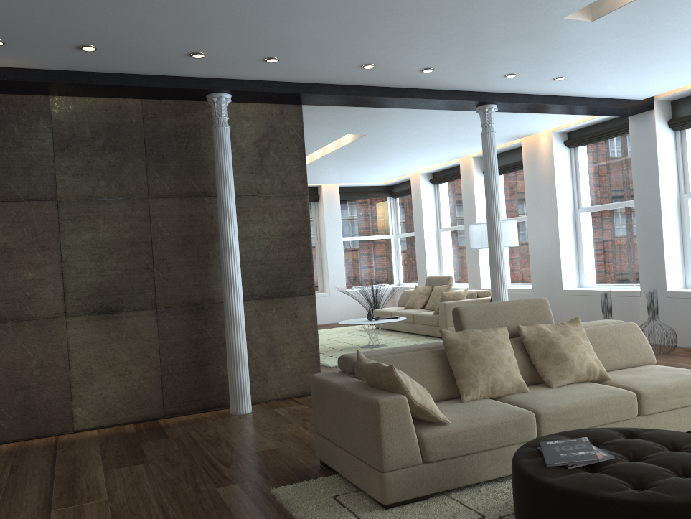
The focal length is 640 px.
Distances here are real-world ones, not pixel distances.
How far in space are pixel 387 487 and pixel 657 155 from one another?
6231 mm

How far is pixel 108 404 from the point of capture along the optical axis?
18.3 ft

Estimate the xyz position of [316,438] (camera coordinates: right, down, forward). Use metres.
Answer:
(-0.18, 1.15, 4.08)

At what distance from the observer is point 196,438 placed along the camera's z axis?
501 centimetres

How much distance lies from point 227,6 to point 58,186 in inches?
94.9

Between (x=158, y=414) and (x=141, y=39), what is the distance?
320 centimetres

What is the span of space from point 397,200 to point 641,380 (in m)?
10.7

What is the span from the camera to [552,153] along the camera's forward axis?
9.37 meters

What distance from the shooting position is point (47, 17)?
410 centimetres

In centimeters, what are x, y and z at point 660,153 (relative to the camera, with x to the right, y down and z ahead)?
(384, -128, 773)

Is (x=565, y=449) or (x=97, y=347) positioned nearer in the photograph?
(x=565, y=449)

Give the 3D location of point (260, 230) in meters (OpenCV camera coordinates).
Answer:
(-0.83, -0.28, 6.17)

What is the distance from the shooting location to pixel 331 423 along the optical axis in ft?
12.5

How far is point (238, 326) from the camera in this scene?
5.75 m

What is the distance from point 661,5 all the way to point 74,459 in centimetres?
541

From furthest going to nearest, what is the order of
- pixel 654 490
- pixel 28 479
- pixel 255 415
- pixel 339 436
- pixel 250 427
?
pixel 255 415 → pixel 250 427 → pixel 28 479 → pixel 339 436 → pixel 654 490

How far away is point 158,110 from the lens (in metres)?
5.84

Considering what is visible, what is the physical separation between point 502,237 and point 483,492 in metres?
3.96

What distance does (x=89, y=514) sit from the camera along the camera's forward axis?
11.6 ft

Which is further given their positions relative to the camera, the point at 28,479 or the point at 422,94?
the point at 422,94

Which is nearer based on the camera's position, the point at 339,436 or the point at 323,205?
the point at 339,436

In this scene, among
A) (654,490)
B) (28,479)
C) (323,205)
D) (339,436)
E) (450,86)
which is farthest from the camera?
(323,205)

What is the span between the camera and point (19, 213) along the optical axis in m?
5.36
